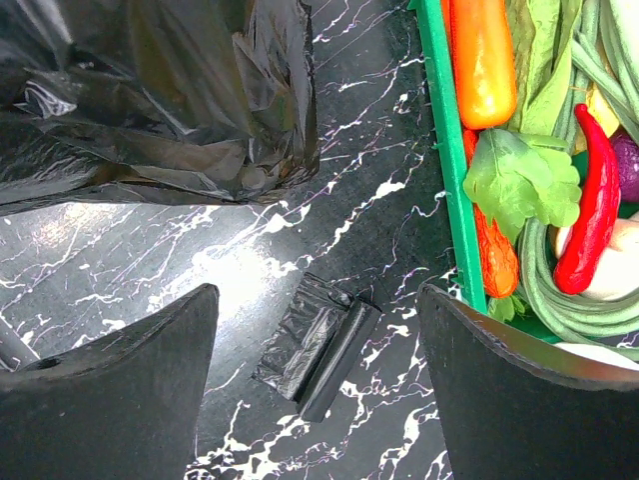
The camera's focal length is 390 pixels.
is the orange vegetable at column 482, row 42 more right than the gripper fingers
Reply YES or NO.
YES.
On which side, left or right, of the fingers is the green leaf at column 517, row 180?
right
How far in front of the tool tip does the orange vegetable at column 482, row 42 sit along the tool axis, ignoring sideways offset? Answer in mm.
216
